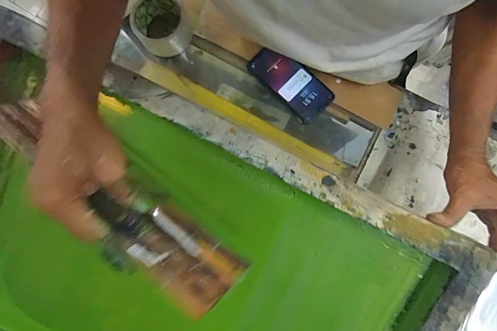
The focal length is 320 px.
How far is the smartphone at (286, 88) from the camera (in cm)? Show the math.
Edges: (258, 52), (322, 112)
Physical span across the view ≈ 15.2 cm
Span in pixels = √((322 - 258)² + (112 - 52)²) = 88 px
Distance from the camera = focal length · physical span / span in pixels = 320 · 15.2 / 88 = 55.3 cm
